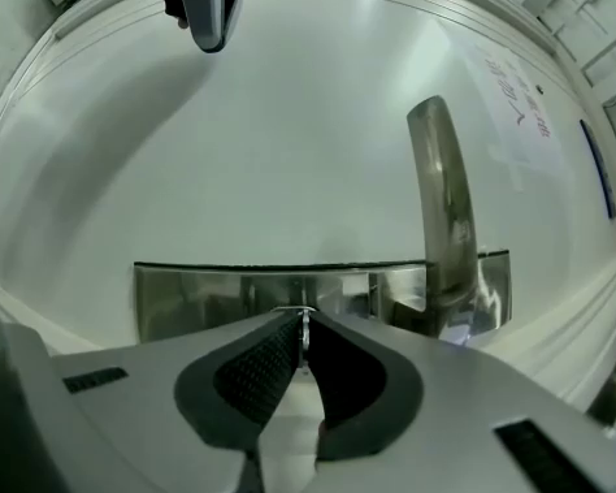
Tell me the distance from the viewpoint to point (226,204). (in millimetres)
Roughly 140 mm from the viewpoint.
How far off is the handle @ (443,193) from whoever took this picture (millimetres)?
The camera is 81 mm from the handle @ (443,193).
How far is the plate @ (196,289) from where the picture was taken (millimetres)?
Estimated at 129 mm.
